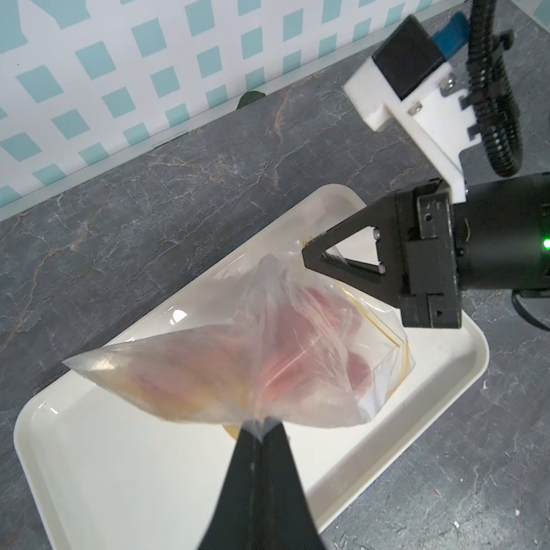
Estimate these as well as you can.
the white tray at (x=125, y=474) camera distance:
0.274 m
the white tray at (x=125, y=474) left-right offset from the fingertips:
left by 0.119 m
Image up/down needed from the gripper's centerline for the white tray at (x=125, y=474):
down
